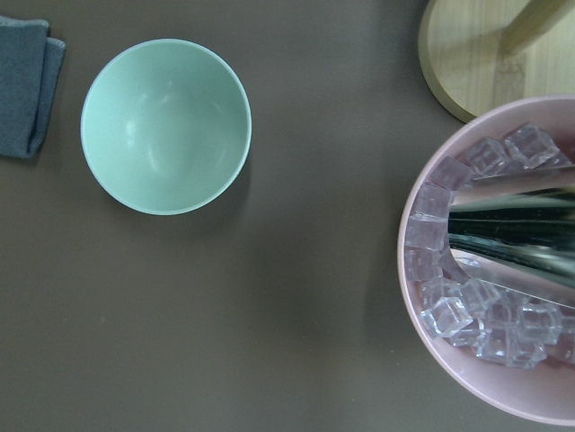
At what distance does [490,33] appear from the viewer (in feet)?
1.107

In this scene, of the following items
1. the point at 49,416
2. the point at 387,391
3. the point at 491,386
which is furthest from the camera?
the point at 49,416

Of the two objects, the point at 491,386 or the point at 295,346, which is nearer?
the point at 491,386

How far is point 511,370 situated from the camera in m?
0.296

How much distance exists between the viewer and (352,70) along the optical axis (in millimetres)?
360

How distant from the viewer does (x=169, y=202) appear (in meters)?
0.341

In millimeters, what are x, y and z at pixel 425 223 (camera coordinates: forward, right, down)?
(283, 93, 6)

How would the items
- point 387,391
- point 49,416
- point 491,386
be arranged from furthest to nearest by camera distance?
point 49,416 > point 387,391 > point 491,386

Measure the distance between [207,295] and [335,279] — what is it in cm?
11.5

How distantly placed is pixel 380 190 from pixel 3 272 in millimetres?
356

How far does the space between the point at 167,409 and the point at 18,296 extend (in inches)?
6.89

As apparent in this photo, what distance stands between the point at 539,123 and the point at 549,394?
0.591 feet

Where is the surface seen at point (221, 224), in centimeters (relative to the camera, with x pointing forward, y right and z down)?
(36.9, -6.0, 0.9)

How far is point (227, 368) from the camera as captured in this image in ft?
1.203

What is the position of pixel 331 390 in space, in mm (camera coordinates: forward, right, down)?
(357, 37, 151)

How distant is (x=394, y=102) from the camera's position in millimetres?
356

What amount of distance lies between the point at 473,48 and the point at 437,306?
0.212 metres

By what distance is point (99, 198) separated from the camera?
1.250 feet

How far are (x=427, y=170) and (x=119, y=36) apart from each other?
0.996 feet

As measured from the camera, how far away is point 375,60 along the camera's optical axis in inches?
14.10

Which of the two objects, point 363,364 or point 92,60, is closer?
point 363,364

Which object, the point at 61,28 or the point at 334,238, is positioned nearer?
the point at 334,238

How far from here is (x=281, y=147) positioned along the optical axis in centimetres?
36.5
